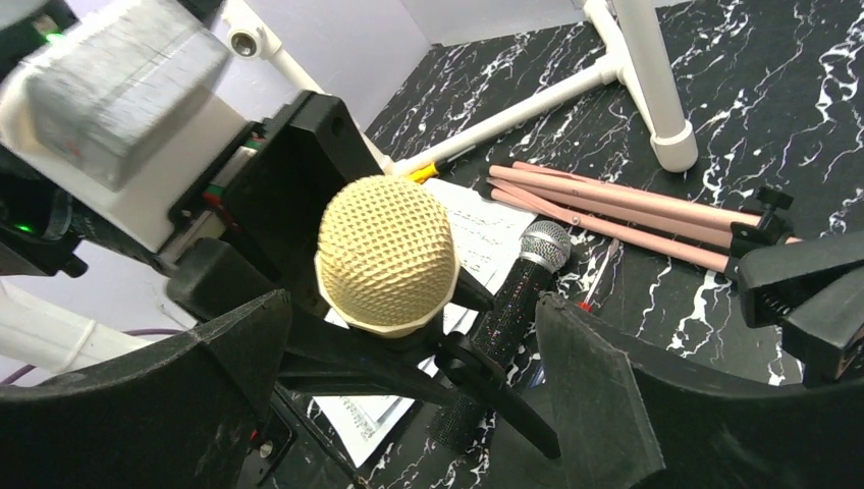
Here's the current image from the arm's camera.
Q1. How far is the black grey-headed microphone from where the picture was taken?
A1. 40.3 cm

Q2. lateral offset of the black grey-headed microphone from the gripper fingers?
A2. right: 7.0 cm

Q3. Is the red-handled screwdriver within a radius of 20 cm around the gripper fingertips?
A3. no

